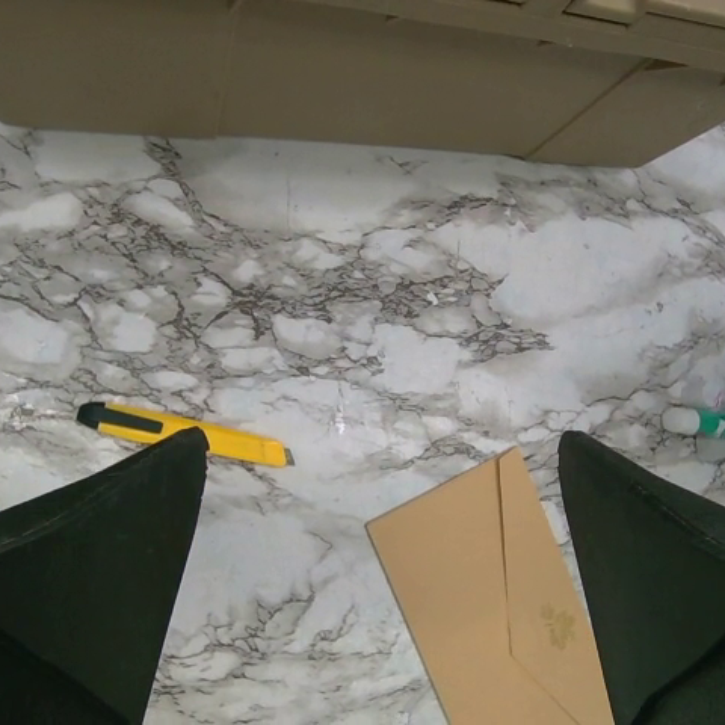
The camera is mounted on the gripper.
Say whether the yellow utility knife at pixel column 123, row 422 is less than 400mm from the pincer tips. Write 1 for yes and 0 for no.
1
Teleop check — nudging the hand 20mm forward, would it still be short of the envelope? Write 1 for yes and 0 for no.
1
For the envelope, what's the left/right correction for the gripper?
45mm to the right
